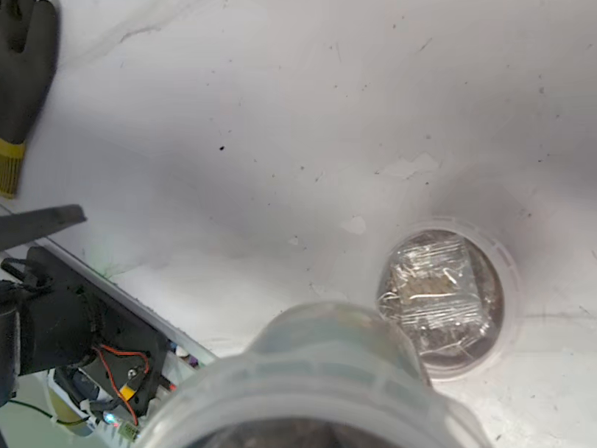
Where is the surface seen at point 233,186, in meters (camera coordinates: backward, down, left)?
(-0.362, -0.025, 0.047)

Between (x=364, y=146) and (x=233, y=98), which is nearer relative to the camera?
(x=364, y=146)

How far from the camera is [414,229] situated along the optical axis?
289 mm

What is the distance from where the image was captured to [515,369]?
0.26 metres

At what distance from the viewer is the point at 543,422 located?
0.812ft

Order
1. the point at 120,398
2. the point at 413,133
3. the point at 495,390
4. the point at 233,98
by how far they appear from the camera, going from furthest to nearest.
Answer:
the point at 120,398
the point at 233,98
the point at 413,133
the point at 495,390

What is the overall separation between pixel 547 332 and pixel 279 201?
18.1 cm

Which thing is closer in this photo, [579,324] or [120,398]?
[579,324]

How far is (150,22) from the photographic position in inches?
16.30

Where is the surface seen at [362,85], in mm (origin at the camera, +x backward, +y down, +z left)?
(-310, -78, -40)

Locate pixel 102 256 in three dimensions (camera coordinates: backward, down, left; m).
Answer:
(-0.444, 0.028, 0.174)

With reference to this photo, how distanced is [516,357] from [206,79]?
0.905 feet

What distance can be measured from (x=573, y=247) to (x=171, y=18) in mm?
325

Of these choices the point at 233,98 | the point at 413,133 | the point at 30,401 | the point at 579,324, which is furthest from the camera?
the point at 30,401

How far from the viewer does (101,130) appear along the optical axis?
1.464 ft

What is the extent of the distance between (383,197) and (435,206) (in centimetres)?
3.3

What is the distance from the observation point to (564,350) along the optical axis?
0.24 m

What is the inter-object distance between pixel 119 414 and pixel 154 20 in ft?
1.01

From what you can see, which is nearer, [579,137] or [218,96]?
[579,137]

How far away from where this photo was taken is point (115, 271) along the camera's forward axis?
43.4 centimetres

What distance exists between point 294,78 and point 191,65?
0.10 meters

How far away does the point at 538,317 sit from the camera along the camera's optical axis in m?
0.25

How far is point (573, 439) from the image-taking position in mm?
240
